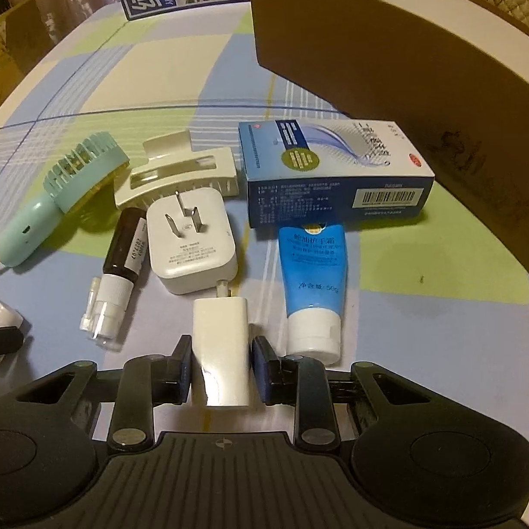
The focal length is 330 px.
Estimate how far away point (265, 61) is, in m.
0.29
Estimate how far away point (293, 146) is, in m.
0.18
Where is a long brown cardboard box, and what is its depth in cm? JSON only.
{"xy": [397, 67], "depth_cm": 17.4}
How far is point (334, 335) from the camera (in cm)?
15.3
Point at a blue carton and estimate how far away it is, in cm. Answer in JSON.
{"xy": [332, 175], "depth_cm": 16.6}
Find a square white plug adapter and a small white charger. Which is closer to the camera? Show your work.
Square white plug adapter: pixel (191, 244), depth ≈ 18.1 cm
Small white charger: pixel (221, 351), depth ≈ 11.8 cm
Comparison: 11.8 < 18.1
Answer: small white charger
